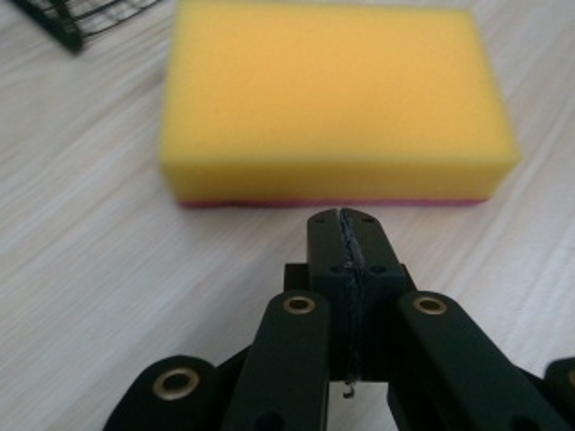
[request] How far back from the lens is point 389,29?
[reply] 13.8 cm
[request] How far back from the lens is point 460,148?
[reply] 11.9 cm
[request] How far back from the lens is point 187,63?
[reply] 12.8 cm
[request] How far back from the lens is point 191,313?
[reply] 12.3 cm
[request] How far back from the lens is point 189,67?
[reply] 12.8 cm
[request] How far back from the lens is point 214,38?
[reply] 13.3 cm
